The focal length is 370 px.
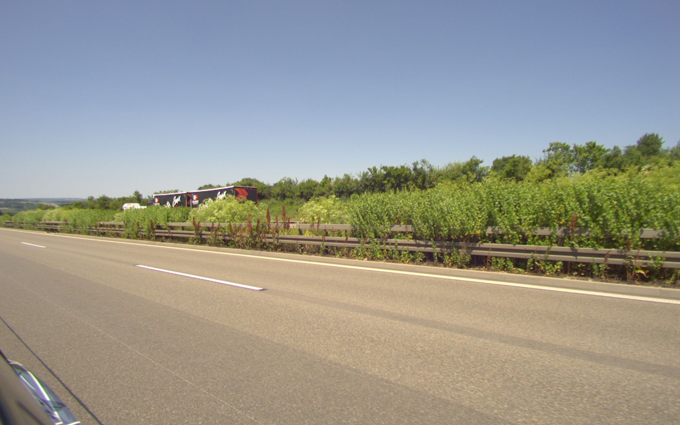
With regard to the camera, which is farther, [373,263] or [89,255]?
[89,255]

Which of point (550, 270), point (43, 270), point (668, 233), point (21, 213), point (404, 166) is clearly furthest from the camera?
point (21, 213)

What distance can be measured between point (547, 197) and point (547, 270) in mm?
1717

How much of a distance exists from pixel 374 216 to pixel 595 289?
571cm

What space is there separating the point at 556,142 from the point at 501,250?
2804 cm

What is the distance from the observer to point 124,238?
24098 mm

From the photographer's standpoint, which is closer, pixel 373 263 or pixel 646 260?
pixel 646 260

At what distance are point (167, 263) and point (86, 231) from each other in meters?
21.9

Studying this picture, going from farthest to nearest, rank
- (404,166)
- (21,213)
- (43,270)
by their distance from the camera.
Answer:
(21,213) > (404,166) > (43,270)

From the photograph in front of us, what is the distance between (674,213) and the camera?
7.21 m

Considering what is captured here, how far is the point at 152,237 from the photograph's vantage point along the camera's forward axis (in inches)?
823

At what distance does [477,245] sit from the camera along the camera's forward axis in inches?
369

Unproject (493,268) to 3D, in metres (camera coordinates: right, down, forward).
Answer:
(3.81, 1.35, 9.17)

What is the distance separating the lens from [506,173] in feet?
111

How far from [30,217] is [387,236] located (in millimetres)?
52005

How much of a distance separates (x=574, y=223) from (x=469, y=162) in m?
28.7

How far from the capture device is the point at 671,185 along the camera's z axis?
24.7 feet

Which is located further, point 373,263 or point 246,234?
point 246,234

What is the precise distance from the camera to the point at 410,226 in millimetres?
10757

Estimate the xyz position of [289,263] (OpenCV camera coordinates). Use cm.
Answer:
(-166, 164, 1209)

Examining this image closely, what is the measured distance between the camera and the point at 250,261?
40.6ft

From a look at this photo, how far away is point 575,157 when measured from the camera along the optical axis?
31659 millimetres

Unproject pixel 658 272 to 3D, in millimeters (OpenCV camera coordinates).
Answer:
(6383, 1156, 7472)
